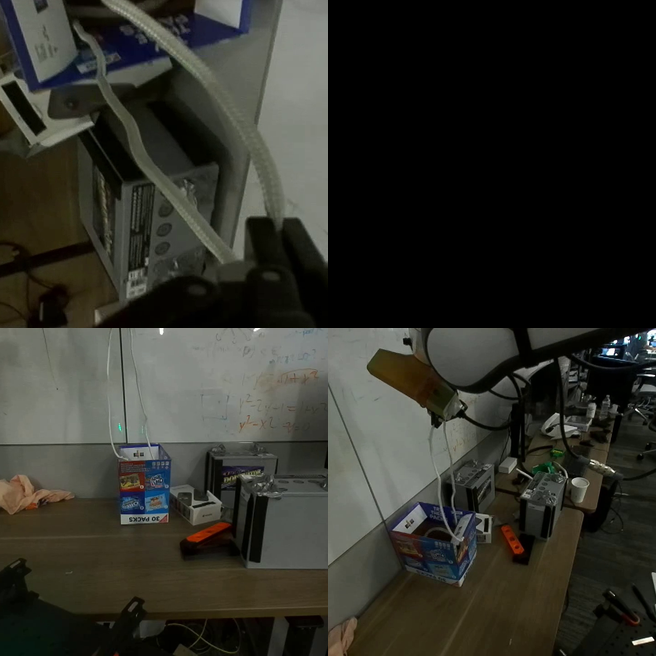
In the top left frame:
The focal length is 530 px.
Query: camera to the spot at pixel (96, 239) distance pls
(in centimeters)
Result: The spot at pixel (96, 239) is at a depth of 86.0 centimeters.
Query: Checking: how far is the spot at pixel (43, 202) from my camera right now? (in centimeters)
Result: The range from the camera to the spot at pixel (43, 202) is 89.4 centimeters.
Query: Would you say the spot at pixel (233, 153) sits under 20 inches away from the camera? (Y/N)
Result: N
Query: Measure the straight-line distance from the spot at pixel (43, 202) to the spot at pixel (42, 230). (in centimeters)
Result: The estimated distance from the spot at pixel (42, 230) to the spot at pixel (43, 202) is 6.2 centimeters.
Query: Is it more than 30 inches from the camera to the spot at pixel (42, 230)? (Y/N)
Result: Y
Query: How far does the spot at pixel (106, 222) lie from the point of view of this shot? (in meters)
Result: In camera coordinates, the spot at pixel (106, 222) has a depth of 0.774 meters.
